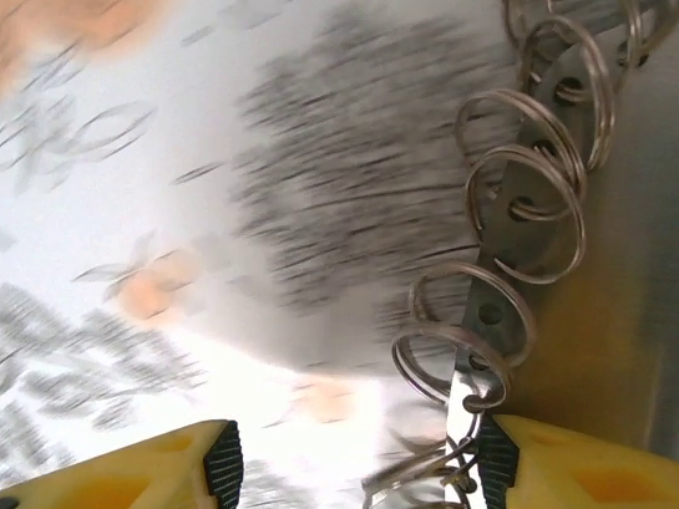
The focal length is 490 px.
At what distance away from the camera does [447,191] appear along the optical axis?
0.086 meters

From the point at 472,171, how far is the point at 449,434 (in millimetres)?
54

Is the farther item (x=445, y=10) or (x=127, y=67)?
(x=127, y=67)

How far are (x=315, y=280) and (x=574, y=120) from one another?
0.055 m

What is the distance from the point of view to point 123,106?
102mm

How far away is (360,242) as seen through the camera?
3.70 inches

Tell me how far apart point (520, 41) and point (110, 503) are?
95mm

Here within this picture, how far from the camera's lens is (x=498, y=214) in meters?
0.085

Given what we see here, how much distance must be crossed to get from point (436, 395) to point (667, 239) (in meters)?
0.050

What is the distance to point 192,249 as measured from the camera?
4.20 inches

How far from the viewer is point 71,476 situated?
0.070 m

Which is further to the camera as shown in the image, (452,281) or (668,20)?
(452,281)

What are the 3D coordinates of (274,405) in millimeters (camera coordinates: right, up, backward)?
(-15, -34, -112)

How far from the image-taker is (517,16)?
0.075 m

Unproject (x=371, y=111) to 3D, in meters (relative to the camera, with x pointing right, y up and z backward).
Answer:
(0.006, 0.026, -0.087)

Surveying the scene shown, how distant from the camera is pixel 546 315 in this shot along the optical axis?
3.42 inches

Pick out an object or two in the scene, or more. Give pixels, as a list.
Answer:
- keyring [506,223]

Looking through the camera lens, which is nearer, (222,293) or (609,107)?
(609,107)
